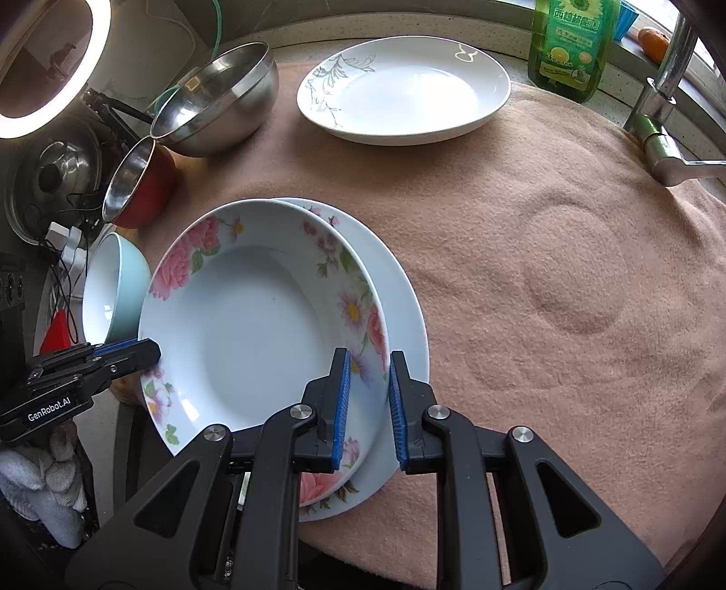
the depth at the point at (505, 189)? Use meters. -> 0.160 m
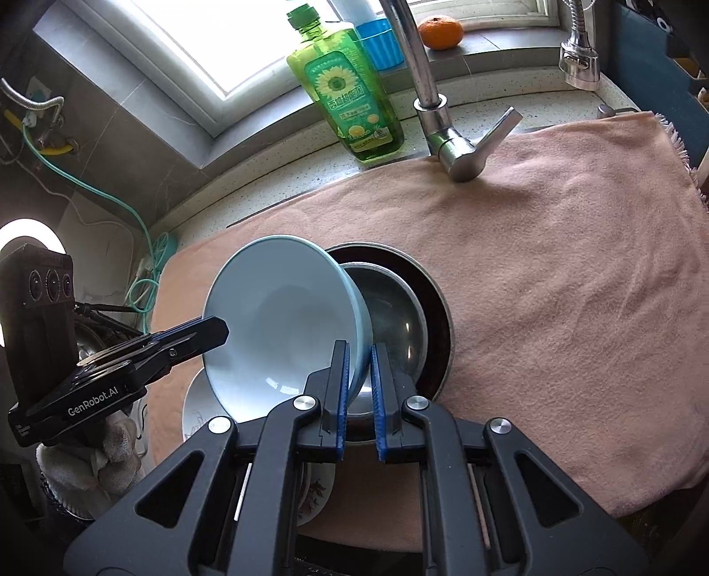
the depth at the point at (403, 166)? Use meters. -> 0.303 m
